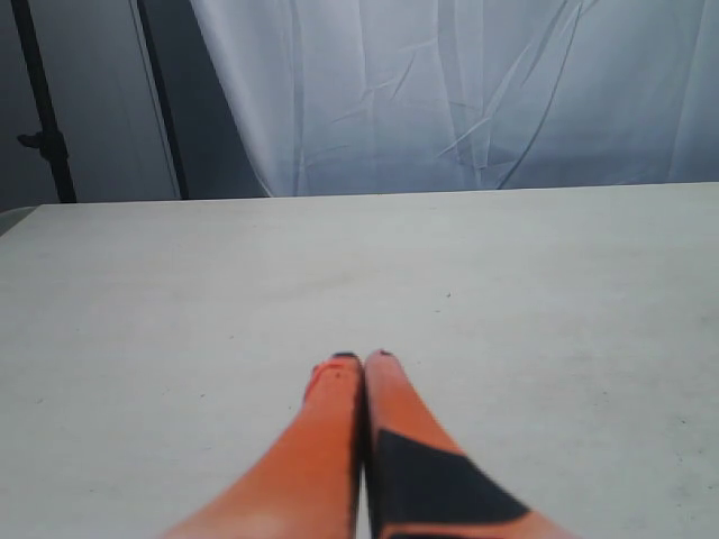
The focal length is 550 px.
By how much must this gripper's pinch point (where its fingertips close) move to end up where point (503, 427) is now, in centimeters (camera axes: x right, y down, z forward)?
(9.1, 8.4, 23.3)

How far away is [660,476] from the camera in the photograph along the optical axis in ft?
1.040

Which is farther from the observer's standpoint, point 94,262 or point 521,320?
point 94,262

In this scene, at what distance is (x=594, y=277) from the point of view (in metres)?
0.503

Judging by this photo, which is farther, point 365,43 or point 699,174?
point 699,174

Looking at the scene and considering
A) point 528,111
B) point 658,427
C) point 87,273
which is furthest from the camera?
point 528,111

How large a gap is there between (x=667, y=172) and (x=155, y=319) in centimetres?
68.5

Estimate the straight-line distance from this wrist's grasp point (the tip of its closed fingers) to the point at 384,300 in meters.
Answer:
0.365

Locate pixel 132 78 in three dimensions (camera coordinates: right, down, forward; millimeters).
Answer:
(-396, -292, 978)

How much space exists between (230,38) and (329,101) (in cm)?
14.2

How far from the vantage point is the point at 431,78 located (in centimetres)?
71.3

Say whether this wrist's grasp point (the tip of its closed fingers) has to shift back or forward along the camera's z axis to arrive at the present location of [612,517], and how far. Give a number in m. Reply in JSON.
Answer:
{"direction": "forward", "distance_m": 0.177}

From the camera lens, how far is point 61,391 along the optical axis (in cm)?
39.8

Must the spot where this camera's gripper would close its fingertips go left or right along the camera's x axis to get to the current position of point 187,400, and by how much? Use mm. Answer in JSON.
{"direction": "left", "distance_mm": 120}

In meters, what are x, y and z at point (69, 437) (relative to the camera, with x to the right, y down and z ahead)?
(-0.186, 0.124, 0.359)

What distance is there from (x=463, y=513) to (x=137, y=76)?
104.9 cm

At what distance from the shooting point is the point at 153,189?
42.82 inches

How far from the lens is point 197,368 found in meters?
0.414

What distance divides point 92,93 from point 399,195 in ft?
2.072

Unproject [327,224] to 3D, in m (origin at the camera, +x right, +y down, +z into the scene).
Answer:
(-0.034, -0.023, 0.620)

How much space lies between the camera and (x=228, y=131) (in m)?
1.019

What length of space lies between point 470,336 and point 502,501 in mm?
377

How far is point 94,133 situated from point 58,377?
0.725 m

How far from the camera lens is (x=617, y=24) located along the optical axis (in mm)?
677

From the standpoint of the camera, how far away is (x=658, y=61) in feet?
2.278

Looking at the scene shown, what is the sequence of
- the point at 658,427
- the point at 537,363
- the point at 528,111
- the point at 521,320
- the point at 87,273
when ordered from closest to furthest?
the point at 658,427
the point at 537,363
the point at 521,320
the point at 87,273
the point at 528,111

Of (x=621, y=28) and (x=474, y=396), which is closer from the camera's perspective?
(x=474, y=396)
